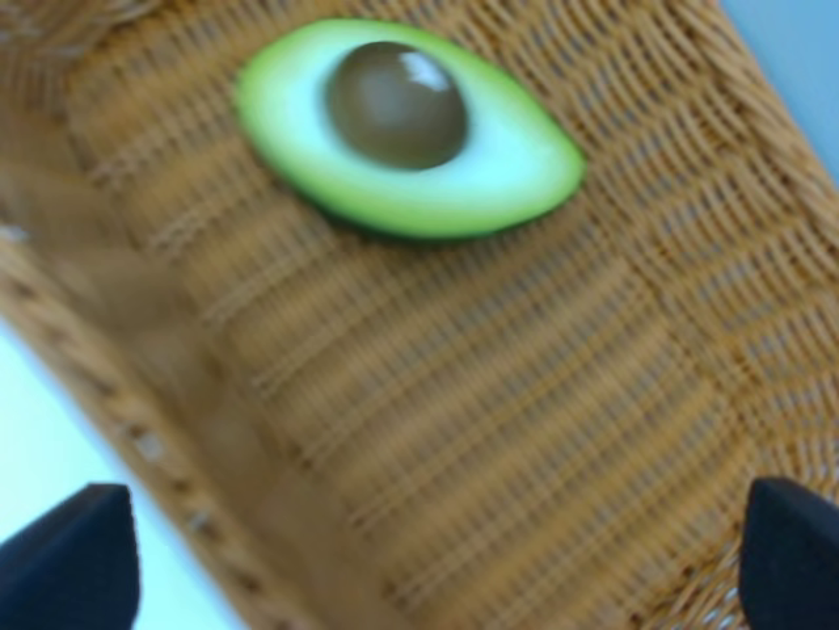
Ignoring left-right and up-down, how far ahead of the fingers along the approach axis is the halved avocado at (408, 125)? approximately 0.098 m
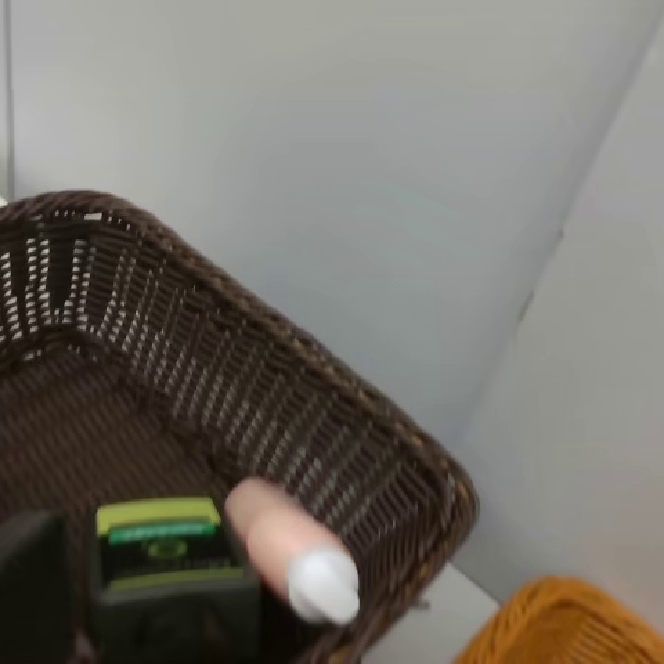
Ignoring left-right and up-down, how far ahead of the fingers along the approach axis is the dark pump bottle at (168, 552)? approximately 0.189 m
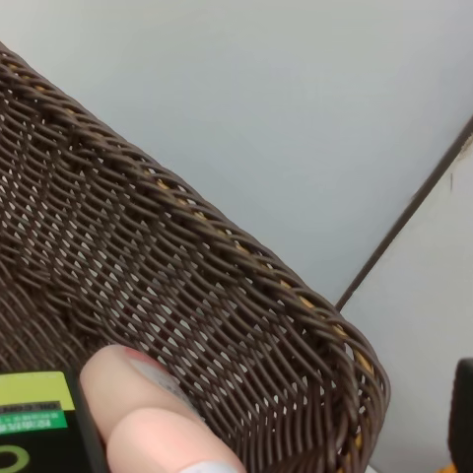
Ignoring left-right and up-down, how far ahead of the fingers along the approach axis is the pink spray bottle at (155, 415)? approximately 0.060 m
